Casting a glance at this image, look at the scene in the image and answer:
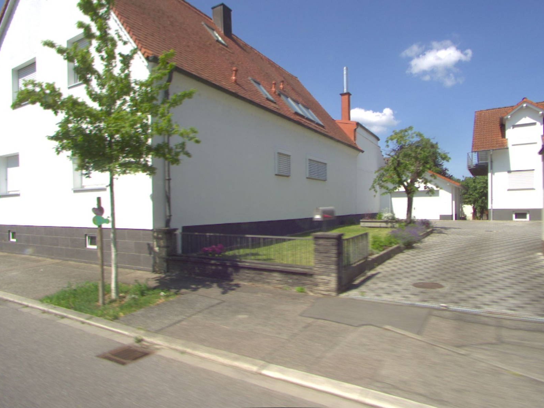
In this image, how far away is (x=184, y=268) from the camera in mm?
7394

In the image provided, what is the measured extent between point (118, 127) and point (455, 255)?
8665mm

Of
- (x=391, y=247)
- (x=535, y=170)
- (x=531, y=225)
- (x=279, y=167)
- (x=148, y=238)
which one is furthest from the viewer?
(x=535, y=170)

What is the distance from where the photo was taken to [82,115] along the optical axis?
5172 mm

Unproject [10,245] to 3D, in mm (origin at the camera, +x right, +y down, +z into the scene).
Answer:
(-9153, 1403, 11947)

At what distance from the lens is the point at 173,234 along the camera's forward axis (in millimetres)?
7763

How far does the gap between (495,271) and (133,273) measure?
7.93m

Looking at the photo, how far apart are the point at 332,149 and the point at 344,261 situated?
11841mm

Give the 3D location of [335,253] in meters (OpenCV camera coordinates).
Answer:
(1.04, 0.78, 5.38)

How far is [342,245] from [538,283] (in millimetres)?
3585

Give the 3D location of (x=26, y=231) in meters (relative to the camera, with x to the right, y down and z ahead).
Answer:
(-8.10, 0.89, 11.25)

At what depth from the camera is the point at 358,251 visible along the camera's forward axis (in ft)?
20.7

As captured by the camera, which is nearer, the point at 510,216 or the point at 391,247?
the point at 391,247

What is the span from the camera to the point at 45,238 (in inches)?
417

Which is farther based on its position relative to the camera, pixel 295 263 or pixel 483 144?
pixel 483 144

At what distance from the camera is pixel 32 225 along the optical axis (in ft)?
36.2

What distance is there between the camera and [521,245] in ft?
33.9

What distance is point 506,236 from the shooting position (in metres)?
13.0

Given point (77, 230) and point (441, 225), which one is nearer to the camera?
point (77, 230)

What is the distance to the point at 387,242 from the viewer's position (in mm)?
9760

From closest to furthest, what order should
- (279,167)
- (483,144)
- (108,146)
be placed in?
(108,146), (279,167), (483,144)

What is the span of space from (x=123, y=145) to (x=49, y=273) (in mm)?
4107

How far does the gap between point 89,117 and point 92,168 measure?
85 cm
